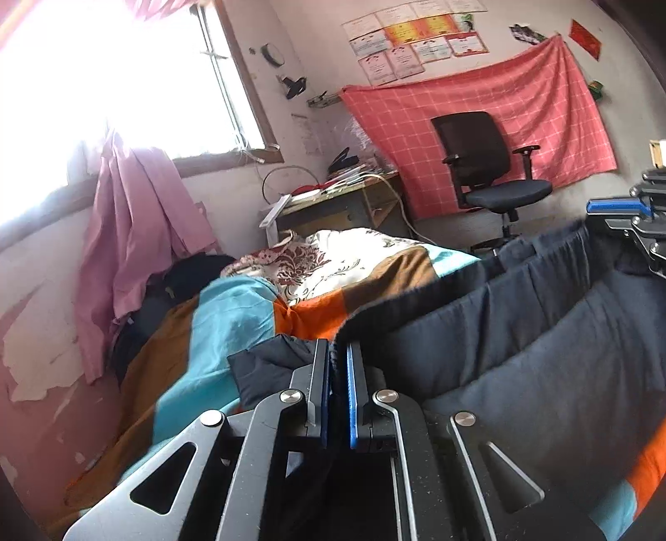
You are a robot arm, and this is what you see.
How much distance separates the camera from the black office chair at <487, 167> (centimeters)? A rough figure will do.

120 centimeters

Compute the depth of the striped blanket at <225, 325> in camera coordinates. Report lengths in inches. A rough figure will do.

14 inches

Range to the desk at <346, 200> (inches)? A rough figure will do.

29 inches

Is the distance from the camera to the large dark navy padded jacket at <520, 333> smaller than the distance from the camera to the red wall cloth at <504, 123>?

Yes

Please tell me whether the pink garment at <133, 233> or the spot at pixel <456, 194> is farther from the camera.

The spot at pixel <456, 194>

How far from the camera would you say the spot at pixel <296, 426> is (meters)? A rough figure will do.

0.07 meters

